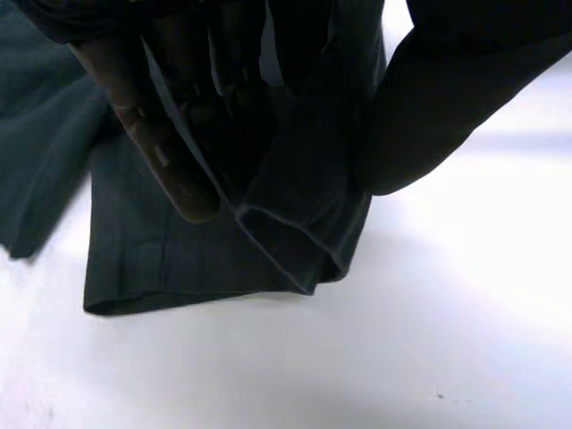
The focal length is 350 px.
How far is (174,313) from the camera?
276 millimetres

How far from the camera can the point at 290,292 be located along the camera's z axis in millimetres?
262
